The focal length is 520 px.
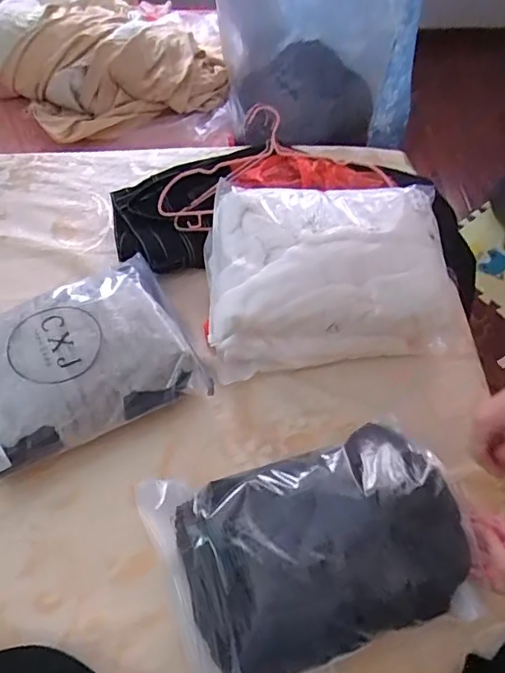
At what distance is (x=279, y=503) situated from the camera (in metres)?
0.63

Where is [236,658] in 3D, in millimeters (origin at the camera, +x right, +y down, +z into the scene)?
(-17, 348, 557)

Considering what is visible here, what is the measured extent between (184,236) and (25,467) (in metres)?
0.46

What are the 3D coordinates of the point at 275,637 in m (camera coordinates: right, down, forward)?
(0.024, 0.325, 0.558)

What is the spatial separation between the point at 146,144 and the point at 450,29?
1171mm

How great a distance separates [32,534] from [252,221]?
55.5 centimetres

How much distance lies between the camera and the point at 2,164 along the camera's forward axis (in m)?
1.11

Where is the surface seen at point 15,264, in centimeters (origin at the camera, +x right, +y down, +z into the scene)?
(-45.1, -13.7, 97.9)

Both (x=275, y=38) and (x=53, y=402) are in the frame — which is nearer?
(x=53, y=402)

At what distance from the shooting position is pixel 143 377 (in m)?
0.75

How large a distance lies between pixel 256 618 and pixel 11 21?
4.855 ft

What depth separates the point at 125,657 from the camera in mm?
632

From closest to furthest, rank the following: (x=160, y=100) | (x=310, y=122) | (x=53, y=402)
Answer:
(x=53, y=402) → (x=310, y=122) → (x=160, y=100)

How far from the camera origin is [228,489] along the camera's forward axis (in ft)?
2.12

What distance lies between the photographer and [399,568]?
0.59 m

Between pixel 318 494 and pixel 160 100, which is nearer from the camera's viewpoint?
pixel 318 494

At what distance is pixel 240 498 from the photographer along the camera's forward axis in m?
0.63

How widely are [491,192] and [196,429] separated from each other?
150.6 centimetres

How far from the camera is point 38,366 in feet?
2.38

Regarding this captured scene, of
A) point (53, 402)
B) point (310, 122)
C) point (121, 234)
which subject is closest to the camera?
point (53, 402)

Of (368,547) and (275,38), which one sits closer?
(368,547)

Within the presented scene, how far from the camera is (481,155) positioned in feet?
5.94

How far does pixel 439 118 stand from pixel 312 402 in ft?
4.77
